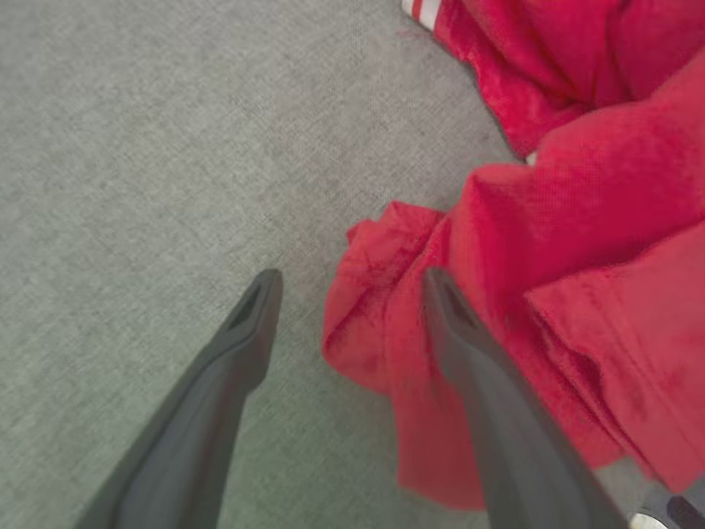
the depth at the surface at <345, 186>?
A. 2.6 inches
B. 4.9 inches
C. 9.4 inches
B. 4.9 inches
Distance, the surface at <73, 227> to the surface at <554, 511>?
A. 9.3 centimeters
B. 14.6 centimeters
B. 14.6 centimeters
